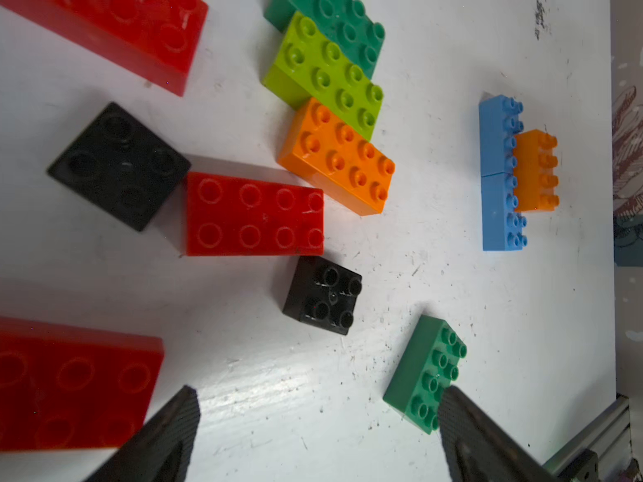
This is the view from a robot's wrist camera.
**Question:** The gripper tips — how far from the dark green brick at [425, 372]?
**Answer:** 11.4 cm

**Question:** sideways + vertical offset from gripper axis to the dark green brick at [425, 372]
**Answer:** right 7.0 cm, down 6.5 cm

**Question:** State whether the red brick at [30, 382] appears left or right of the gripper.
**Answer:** left

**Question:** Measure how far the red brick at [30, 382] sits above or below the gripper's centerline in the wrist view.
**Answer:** up 1.6 cm

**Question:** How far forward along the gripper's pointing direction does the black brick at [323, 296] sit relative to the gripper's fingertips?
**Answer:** 5.1 cm

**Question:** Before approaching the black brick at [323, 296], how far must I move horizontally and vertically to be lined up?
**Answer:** right 0.3 cm, up 0.2 cm

